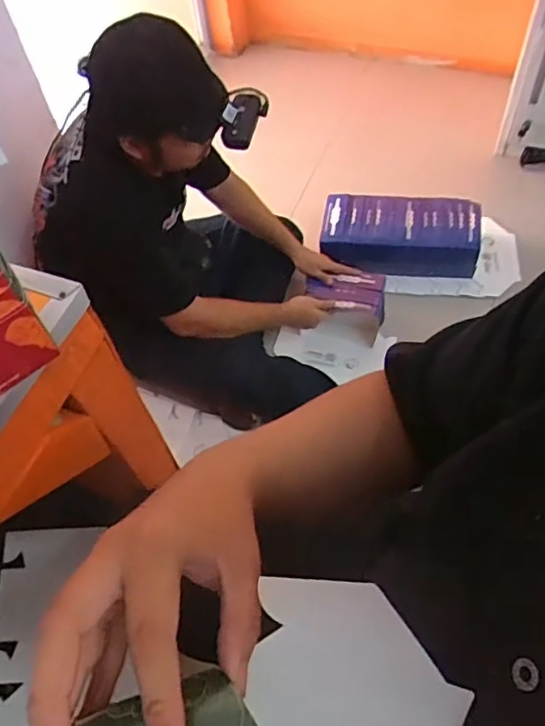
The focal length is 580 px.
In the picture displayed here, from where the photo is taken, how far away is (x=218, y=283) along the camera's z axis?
1.34 m

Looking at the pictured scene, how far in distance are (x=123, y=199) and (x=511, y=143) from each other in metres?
1.05

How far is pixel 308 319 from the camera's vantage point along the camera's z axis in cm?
133.6

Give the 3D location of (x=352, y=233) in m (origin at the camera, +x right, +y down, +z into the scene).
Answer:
(0.201, -0.324, 1.457)

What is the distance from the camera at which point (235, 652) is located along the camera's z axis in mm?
242

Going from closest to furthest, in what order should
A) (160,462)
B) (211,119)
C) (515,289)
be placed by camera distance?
(160,462), (211,119), (515,289)

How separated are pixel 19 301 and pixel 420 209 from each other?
127.5cm

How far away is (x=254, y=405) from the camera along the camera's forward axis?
1329 millimetres

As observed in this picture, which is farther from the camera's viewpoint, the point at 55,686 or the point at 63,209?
the point at 63,209

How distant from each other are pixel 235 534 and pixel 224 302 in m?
0.93

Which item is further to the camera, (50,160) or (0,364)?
(50,160)

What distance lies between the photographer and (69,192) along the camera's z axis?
3.658 feet

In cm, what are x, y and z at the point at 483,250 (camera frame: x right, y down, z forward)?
(54.5, -29.2, 150.8)

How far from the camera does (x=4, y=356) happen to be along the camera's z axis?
14.76 inches

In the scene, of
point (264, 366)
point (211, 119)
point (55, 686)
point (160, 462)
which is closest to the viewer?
point (55, 686)

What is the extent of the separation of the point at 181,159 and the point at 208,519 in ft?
2.95

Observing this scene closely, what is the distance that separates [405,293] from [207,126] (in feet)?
2.28

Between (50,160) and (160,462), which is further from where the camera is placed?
(50,160)

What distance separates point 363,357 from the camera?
140.2 cm

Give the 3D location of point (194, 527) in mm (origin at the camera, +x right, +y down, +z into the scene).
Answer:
(-35, 74, 263)

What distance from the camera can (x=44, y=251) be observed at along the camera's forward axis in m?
1.21

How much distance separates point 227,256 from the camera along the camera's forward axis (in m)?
1.34

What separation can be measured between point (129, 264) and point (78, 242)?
0.374 feet
